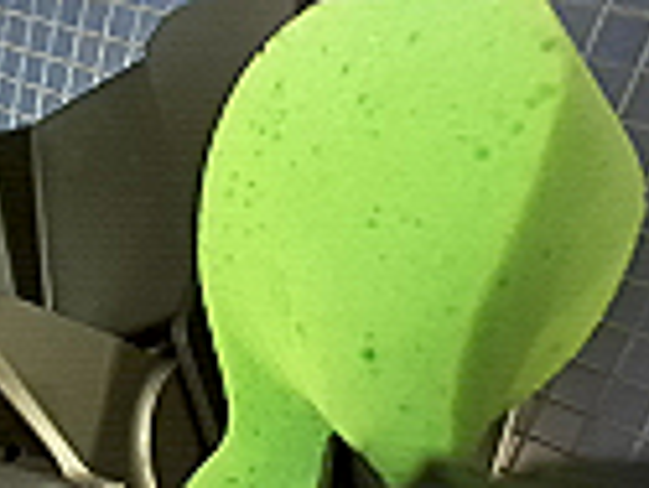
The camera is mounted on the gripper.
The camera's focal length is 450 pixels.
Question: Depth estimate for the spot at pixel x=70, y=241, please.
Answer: 41.6 centimeters

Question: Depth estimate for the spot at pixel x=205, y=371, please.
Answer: 27.5 centimeters

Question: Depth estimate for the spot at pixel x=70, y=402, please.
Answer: 21.7 centimeters

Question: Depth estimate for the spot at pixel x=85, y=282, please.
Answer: 41.0 centimeters

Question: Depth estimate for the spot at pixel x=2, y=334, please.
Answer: 20.6 centimeters

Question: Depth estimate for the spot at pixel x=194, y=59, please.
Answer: 34.7 centimeters

